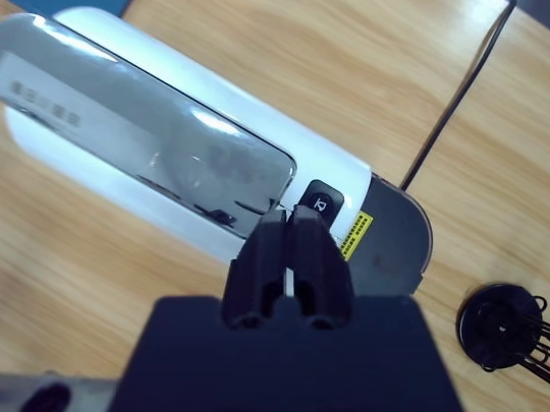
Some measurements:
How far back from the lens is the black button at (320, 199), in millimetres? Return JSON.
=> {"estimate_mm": 154}
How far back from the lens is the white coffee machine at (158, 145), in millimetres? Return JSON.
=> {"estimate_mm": 155}
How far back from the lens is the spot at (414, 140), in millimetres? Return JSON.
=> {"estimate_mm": 374}
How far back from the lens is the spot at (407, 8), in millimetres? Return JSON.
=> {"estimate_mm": 377}
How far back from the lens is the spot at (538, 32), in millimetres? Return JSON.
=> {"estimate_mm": 372}
